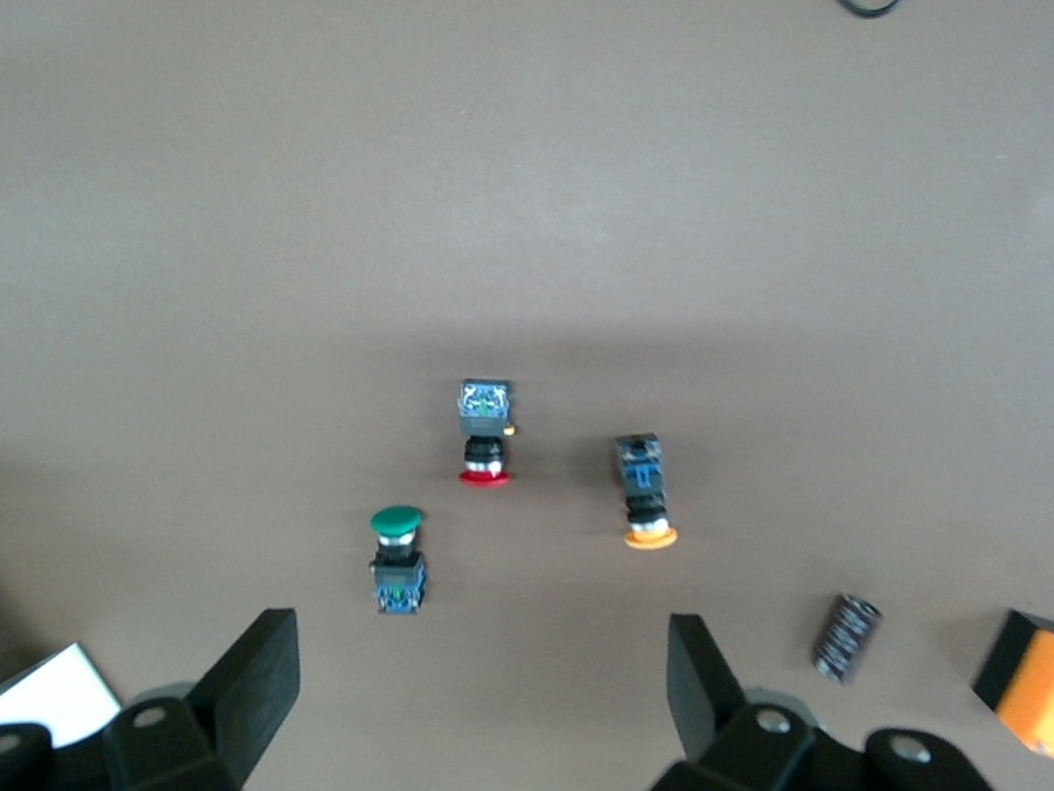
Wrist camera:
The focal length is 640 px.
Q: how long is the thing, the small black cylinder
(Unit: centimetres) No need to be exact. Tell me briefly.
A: Approximately 7 centimeters.
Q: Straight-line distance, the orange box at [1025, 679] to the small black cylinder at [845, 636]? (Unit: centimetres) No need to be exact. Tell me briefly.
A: It comes to 13 centimeters.
